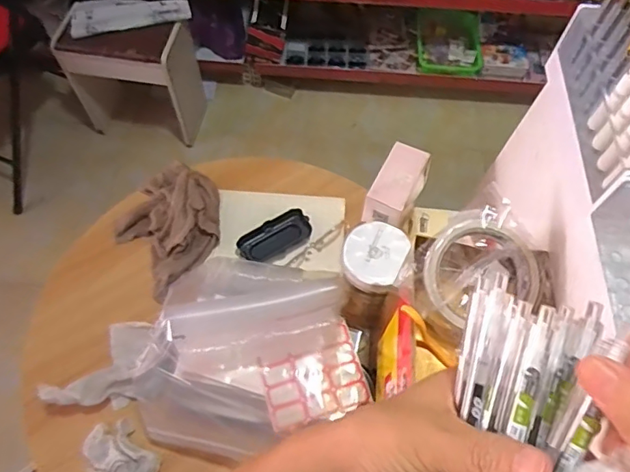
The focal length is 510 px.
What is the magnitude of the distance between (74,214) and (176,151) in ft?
1.199

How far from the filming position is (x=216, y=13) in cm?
154.2

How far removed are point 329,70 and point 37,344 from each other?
50.08 inches

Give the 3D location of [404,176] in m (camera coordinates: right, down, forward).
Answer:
(0.105, -0.071, 0.598)

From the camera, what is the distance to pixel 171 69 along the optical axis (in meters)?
1.372

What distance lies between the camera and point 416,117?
1774mm

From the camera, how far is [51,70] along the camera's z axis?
1.614 m

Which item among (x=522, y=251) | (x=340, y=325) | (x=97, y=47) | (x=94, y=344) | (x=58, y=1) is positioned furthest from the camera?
(x=58, y=1)

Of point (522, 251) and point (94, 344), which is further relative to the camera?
point (94, 344)

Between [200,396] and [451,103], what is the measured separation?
1444 mm

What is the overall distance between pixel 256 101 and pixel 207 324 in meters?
1.224

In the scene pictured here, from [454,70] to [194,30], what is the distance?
2.761 ft

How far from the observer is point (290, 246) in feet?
2.464

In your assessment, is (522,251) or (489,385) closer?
(489,385)

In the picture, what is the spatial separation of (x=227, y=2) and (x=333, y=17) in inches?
13.54

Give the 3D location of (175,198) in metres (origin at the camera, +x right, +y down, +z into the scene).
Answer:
(-0.203, -0.055, 0.743)

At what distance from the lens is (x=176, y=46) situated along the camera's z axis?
1.370 metres

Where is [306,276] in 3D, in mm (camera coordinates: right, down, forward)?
(-12, 52, 681)

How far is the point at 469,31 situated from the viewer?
1673mm

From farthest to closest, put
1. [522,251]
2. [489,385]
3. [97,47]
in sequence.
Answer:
1. [97,47]
2. [522,251]
3. [489,385]

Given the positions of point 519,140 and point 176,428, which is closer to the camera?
point 519,140

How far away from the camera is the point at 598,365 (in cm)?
20.5

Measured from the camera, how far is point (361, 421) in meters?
0.271
